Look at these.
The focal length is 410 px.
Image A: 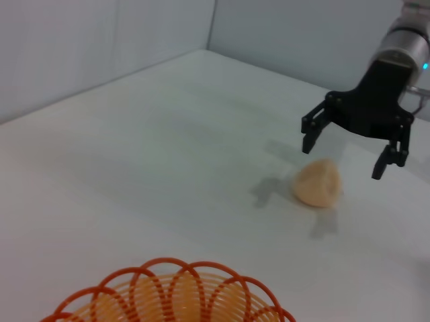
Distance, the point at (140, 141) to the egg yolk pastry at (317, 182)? Just about 207 millimeters.
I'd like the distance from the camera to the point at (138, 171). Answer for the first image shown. Roughly 427 millimeters.
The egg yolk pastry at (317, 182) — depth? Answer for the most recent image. The depth is 444 millimeters.
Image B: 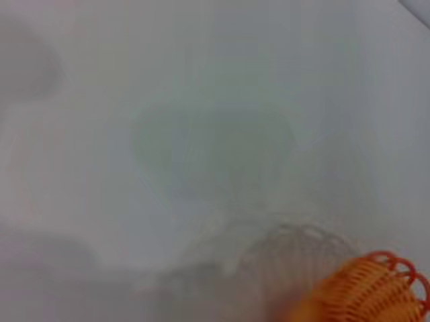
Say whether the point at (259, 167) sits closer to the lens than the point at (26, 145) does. no
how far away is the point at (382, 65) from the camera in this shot Roughly 327 millimeters from the viewpoint.
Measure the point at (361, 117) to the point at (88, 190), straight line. approx 214 millimeters
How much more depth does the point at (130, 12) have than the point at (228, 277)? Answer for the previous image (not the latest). Approximately 264 millimeters.
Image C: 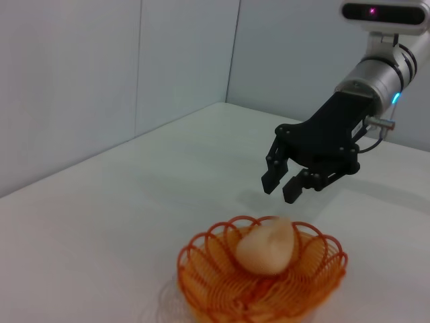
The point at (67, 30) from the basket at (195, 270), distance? It comes to 304 millimeters.
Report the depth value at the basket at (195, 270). That's 369 millimeters.
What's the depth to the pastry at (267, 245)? Maybe 379 millimeters.
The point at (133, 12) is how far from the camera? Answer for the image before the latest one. It's about 178 millimeters away.
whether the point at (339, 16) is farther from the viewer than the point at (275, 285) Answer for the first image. yes
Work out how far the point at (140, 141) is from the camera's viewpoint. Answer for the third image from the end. 482 millimeters or so.
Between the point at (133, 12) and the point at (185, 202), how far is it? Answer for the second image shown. Approximately 86 millimeters.
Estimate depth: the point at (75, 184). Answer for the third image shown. Around 497 millimeters.
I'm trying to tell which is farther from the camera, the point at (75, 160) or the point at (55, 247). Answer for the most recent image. The point at (75, 160) lies farther out.
